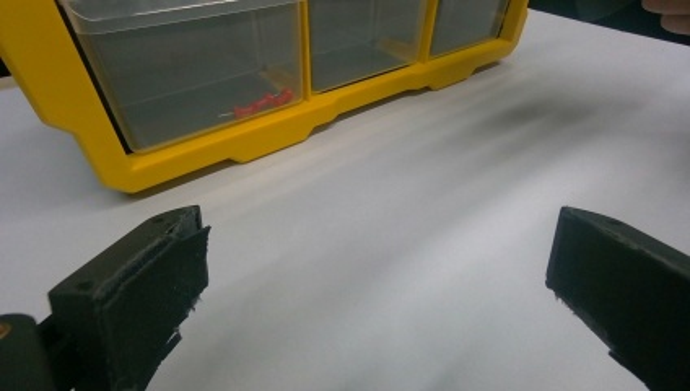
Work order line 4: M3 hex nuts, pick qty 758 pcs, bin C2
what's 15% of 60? 15% of 60 is 9.
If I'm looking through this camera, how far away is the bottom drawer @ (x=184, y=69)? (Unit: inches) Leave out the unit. 7.6
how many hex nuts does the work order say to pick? 758 pcs
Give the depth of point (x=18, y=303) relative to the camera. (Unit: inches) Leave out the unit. 6.3
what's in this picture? A yellow-framed organizer with clear compartments, one holding small red items, sits on a white surface in front of two black gripper jaws.
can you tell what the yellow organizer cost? No, the photo doesn't show its price.
